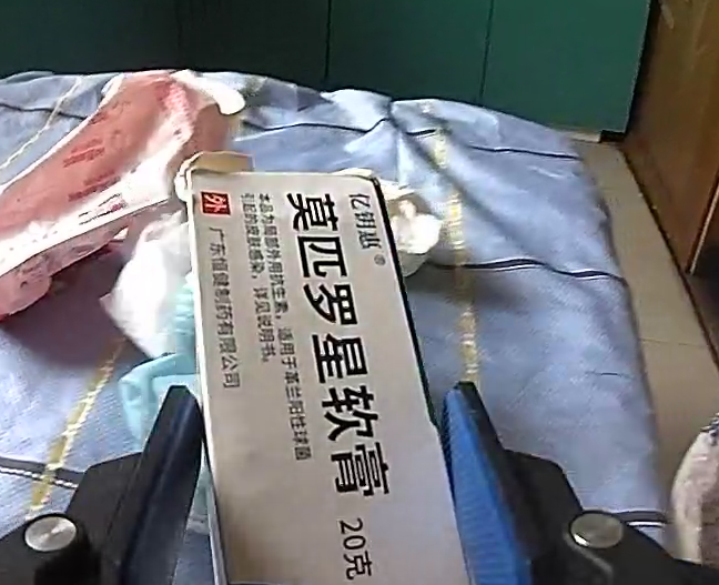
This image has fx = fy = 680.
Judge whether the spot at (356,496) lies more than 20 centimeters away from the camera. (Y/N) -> N
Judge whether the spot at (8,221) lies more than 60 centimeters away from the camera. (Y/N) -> N
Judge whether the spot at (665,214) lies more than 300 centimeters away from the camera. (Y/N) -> N
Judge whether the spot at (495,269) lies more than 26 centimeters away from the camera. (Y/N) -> Y
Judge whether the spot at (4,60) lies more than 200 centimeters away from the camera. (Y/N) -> N
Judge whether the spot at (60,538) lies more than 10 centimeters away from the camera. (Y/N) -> N
